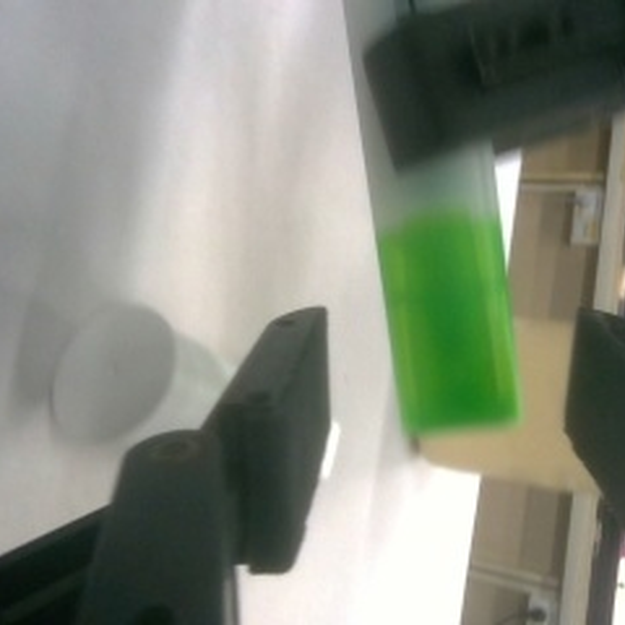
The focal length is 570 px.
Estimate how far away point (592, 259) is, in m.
1.521
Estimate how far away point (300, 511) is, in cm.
7.8
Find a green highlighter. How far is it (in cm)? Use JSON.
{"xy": [438, 222], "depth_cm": 10.4}
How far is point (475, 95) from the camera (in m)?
0.094
